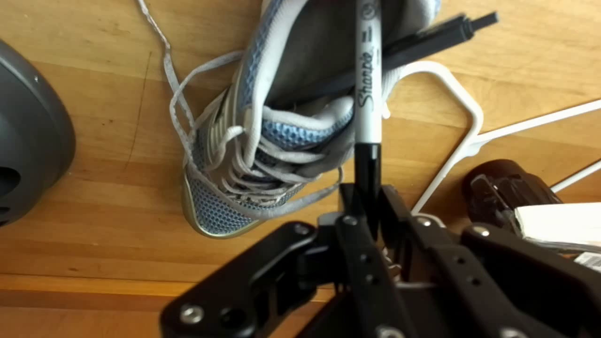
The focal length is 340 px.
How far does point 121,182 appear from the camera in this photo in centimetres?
32.1

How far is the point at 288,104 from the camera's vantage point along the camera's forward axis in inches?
7.66

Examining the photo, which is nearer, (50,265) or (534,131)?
(534,131)

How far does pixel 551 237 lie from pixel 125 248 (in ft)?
1.297

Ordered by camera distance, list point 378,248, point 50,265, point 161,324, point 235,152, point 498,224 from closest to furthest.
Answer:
point 161,324, point 378,248, point 235,152, point 498,224, point 50,265

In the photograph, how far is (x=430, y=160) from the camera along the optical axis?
12.89 inches

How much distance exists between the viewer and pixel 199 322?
0.080m

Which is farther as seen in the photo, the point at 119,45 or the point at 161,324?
the point at 119,45

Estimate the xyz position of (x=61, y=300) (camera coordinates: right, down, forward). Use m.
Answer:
(-0.287, 0.155, 0.410)

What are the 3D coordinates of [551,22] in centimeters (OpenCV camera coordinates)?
(17.9, -10.7, 24.9)

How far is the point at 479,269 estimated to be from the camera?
0.093 m

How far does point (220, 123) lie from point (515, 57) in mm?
228

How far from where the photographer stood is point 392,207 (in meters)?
0.141

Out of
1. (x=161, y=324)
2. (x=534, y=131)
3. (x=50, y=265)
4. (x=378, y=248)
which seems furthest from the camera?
(x=50, y=265)

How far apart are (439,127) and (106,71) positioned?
0.886ft

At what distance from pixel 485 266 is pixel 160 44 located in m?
0.237

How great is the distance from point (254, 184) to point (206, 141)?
0.147 feet

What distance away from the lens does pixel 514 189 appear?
0.283 metres

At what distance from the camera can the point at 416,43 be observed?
0.512 ft

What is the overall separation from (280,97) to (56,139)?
0.187 m

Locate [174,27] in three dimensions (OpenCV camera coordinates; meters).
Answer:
(-0.087, -0.097, 0.234)

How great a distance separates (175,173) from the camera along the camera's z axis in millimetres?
319

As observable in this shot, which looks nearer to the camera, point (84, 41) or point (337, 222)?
point (337, 222)
